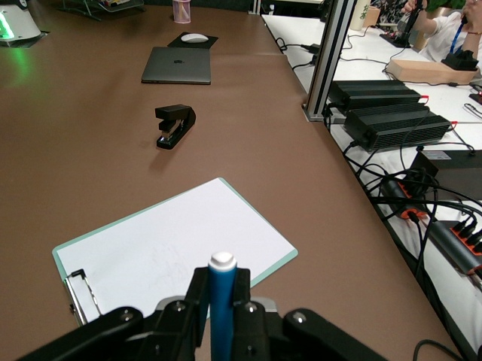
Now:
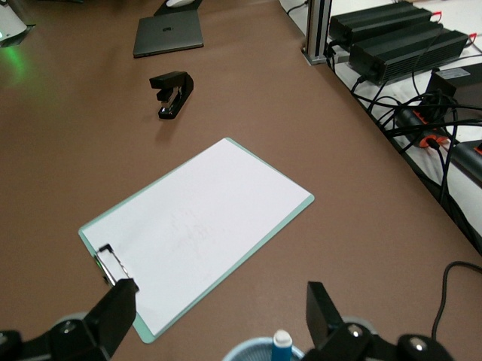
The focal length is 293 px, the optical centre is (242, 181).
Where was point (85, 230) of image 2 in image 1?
[60, 250]
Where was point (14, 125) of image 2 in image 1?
[6, 127]
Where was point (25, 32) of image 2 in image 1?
[37, 37]
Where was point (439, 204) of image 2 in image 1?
[414, 277]
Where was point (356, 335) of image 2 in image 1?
on the gripper
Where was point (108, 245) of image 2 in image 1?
[81, 270]
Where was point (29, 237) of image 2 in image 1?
out of view
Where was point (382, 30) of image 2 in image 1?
[376, 102]
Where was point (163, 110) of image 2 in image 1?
[161, 139]
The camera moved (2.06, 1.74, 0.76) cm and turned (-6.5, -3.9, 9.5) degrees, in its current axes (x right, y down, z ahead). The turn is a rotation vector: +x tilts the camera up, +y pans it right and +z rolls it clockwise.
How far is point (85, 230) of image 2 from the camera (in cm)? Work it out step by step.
Same point in image 1: (60, 250)
Lens distortion: small
Without the rotation = (60, 250) rotated by (6.5, 3.9, -9.5) degrees = (101, 239)
Shift in x = 101 - 85 = 16 px
Pixels from centre = 101 - 242 = -141 px
Depth = (focal length * move right - pixels from centre * move ahead) / shift = (293 * 2.06 - (-141) * 0.76) / 16 = (603.58 - (-107.16)) / 16 = 710.74 / 16 = 44.4 cm
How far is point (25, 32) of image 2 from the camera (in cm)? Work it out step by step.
Same point in image 1: (37, 37)
Lens distortion: small
Without the rotation = (37, 37) rotated by (6.5, 3.9, -9.5) degrees = (32, 37)
Shift in x = 32 - 25 = 7 px, too small to triangulate
Depth ~ 109.6 cm
